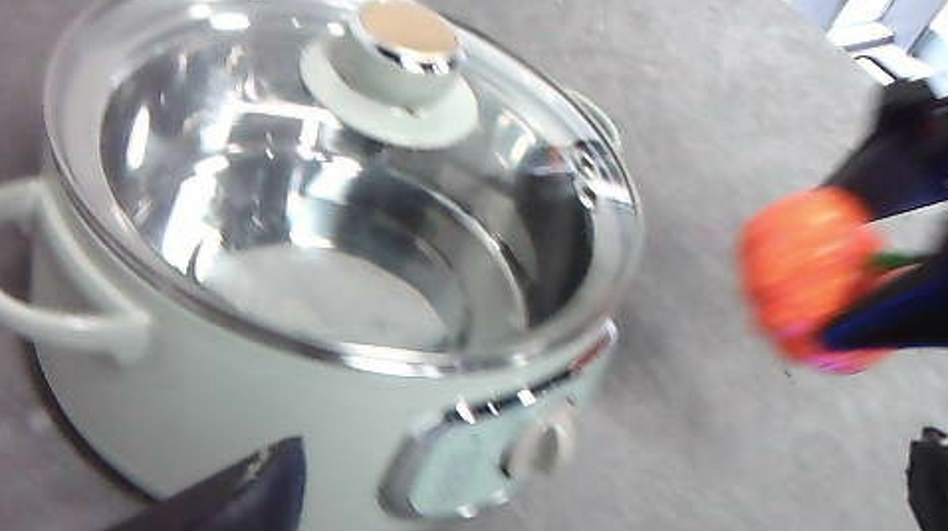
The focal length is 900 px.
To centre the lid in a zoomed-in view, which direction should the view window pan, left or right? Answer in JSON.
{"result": "left"}
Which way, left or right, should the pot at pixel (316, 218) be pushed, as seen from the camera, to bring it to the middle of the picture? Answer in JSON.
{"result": "right"}
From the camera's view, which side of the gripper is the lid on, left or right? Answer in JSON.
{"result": "left"}
